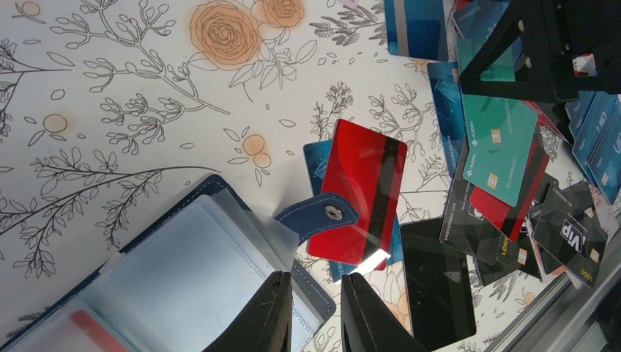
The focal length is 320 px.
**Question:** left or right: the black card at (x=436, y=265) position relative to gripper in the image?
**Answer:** right

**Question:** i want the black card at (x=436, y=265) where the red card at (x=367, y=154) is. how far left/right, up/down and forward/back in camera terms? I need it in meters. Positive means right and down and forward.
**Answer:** [-0.049, -0.075, -0.011]

